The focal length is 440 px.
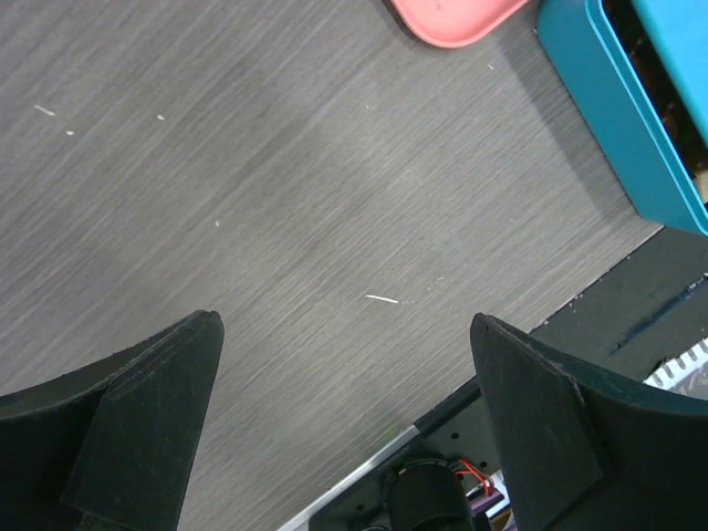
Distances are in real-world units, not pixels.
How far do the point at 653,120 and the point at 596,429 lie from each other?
0.229m

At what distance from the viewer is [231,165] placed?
0.277 m

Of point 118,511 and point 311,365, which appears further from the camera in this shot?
point 311,365

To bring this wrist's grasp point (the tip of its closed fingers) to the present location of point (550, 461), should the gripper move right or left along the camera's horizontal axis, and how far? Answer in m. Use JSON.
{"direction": "right", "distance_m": 0.045}

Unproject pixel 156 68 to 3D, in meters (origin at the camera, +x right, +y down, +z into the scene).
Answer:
(-0.118, -0.119, 0.257)

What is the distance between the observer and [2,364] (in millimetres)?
301

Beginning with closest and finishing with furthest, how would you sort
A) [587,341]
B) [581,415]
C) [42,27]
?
[581,415], [42,27], [587,341]

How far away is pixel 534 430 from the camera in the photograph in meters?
0.099

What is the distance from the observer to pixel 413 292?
31.5cm

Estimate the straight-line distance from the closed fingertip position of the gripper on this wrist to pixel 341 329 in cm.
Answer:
17.1

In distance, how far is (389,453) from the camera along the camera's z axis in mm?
355

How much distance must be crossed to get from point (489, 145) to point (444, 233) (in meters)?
0.066

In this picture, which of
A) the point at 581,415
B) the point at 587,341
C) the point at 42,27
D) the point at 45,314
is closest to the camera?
the point at 581,415

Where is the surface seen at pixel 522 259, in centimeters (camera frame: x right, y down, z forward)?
(12.2, -0.6, 31.6)

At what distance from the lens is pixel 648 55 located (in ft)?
0.851

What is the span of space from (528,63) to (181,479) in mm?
293

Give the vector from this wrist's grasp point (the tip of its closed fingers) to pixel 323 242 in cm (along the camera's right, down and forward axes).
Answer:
(-1.8, -3.5, 14.9)

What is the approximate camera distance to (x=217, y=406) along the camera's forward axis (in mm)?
327

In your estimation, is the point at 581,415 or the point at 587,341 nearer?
the point at 581,415

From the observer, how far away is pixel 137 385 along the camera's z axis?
0.091 meters

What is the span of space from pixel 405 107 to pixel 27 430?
262mm

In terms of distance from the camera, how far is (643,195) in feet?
0.951

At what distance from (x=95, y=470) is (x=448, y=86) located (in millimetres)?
272

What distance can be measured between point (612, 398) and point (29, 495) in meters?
0.093

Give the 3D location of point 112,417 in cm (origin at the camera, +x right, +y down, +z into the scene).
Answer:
(-4.6, 2.8, 8.1)

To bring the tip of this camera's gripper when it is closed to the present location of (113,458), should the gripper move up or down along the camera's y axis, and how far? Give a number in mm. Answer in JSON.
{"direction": "down", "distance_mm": 18}

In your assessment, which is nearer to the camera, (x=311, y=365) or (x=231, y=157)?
(x=231, y=157)
